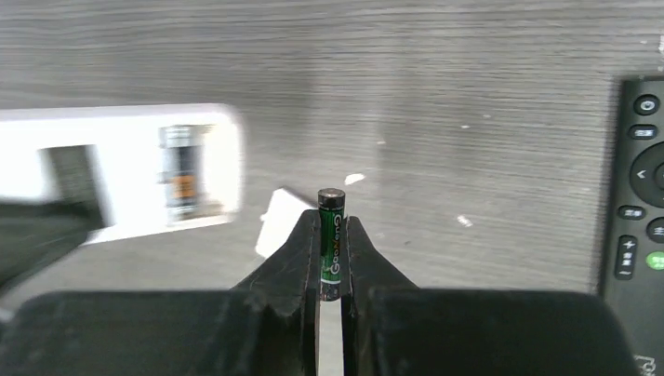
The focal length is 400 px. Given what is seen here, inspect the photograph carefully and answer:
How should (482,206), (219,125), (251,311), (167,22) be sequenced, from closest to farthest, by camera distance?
1. (251,311)
2. (219,125)
3. (482,206)
4. (167,22)

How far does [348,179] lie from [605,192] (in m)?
0.131

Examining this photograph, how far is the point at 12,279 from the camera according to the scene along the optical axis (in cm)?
14.5

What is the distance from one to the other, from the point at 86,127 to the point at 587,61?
8.04 inches

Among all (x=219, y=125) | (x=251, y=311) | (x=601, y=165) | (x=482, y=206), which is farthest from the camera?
(x=482, y=206)

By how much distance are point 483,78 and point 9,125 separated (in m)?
0.190

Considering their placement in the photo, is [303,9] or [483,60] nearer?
[483,60]

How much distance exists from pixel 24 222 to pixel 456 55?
19.0 centimetres

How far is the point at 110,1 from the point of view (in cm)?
26.0

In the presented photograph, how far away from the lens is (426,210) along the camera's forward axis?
0.224 meters

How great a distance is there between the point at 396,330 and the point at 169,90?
0.267 m

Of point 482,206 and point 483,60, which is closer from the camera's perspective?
point 483,60

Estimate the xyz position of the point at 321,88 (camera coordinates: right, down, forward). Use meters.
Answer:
(-0.006, -0.056, 0.225)

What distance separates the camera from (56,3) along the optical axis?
0.277 m

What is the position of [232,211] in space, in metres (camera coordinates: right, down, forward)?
(-0.043, 0.010, 0.175)

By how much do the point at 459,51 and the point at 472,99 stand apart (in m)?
0.024

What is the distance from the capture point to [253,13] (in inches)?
8.90

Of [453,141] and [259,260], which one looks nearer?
[453,141]

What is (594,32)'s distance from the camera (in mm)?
170

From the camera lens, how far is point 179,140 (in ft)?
0.498

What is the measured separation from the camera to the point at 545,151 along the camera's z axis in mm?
192

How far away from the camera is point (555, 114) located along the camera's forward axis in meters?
0.186

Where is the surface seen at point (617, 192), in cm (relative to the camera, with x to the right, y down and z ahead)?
(12.9, 0.2, 17.7)
